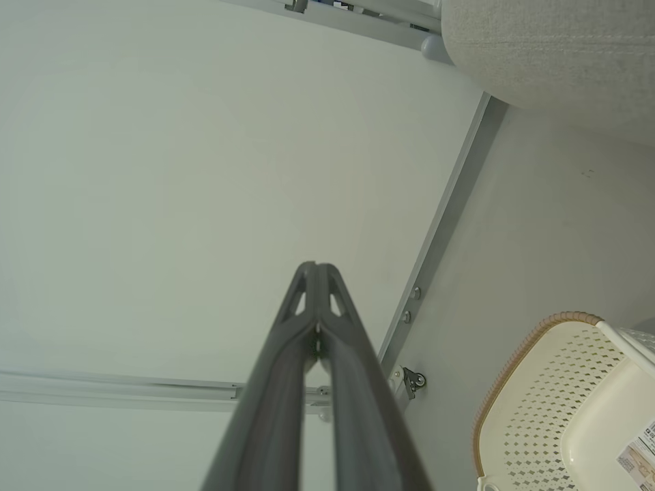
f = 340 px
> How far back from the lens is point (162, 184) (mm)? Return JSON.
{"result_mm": 626}
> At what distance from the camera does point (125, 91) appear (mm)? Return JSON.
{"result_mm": 538}
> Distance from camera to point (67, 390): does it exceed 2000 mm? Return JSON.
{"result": false}
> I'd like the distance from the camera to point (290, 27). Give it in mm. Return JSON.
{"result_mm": 554}
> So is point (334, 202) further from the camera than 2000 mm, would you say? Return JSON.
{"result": false}
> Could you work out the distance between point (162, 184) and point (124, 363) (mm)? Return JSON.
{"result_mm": 500}
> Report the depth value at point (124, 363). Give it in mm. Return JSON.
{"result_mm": 812}
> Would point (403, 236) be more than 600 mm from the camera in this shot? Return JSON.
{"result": true}
